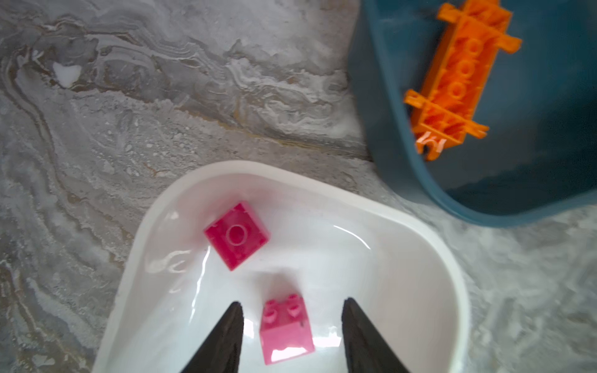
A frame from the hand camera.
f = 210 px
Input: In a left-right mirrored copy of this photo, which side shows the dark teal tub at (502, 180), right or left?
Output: left
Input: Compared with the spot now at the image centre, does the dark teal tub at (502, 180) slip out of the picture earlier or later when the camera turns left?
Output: earlier
